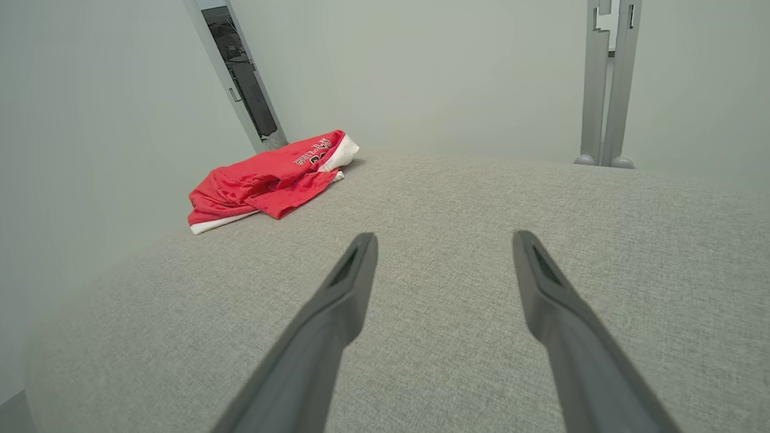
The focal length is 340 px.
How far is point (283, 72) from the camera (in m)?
1.01
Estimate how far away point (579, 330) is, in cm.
7.2
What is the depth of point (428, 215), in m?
0.34
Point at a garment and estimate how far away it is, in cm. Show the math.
Location: (267, 178)
Edge pixels: (192, 210), (353, 159)
Size in the image = √((353 - 192)² + (210 - 159)²) = 169 px
Actual size ≈ 21.6 cm
Distance = focal length · actual size / size in the image = 340 · 21.6 / 169 = 43.5 cm
